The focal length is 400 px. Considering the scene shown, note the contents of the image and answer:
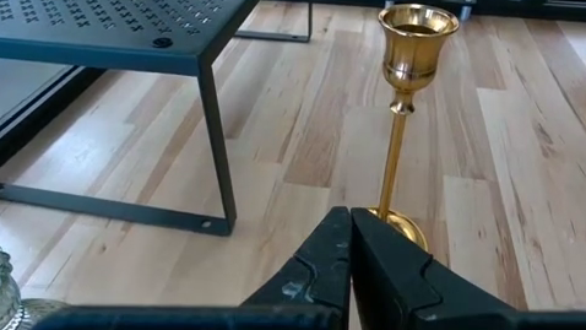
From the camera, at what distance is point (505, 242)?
0.266 meters

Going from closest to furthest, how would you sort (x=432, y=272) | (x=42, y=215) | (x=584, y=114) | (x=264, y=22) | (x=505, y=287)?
(x=432, y=272)
(x=505, y=287)
(x=42, y=215)
(x=584, y=114)
(x=264, y=22)

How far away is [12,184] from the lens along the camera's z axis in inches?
12.81

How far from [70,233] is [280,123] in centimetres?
19.1

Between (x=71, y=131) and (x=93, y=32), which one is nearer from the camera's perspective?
(x=93, y=32)

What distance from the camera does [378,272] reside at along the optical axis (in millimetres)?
74

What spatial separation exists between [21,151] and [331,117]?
0.909 feet

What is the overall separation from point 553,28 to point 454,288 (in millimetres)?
594

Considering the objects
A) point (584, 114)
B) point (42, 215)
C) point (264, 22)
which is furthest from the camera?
point (264, 22)

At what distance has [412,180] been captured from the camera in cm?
31.3

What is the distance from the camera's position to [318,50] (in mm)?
481

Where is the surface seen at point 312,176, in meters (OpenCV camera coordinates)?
(0.016, 0.009, 0.322)

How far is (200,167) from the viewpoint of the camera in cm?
33.5

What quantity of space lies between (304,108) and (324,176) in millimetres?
97

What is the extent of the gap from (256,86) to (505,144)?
9.85 inches

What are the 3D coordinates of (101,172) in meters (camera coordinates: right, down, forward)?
(-0.157, 0.006, 0.334)

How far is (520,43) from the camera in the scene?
48.4 centimetres

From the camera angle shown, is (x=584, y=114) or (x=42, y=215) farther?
(x=584, y=114)

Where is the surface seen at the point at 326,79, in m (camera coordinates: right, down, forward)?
(0.037, -0.093, 0.432)

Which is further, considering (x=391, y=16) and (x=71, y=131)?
(x=71, y=131)

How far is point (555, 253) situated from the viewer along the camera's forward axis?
0.846 ft

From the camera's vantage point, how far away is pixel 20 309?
0.181 m

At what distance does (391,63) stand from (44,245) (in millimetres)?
260
